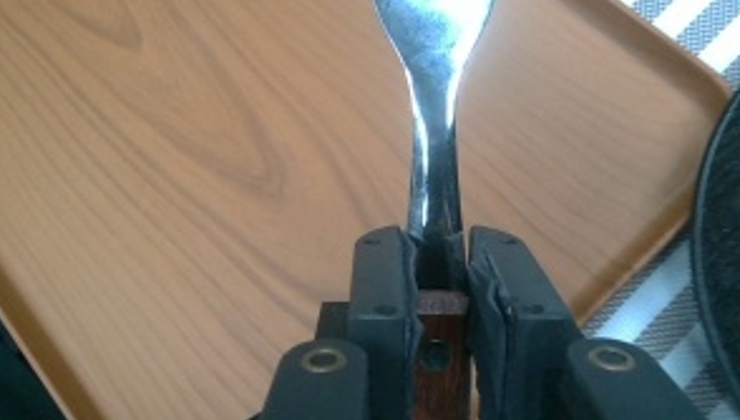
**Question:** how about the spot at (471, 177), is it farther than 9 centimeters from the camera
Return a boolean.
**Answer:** true

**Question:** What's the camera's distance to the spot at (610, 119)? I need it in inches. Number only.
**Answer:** 8.4

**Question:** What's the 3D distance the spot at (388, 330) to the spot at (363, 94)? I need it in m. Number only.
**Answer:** 0.176

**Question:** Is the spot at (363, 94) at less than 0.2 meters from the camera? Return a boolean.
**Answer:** false

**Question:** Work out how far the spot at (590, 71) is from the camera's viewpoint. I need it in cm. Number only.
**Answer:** 21.9

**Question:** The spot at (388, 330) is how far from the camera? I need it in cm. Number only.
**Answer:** 7.4

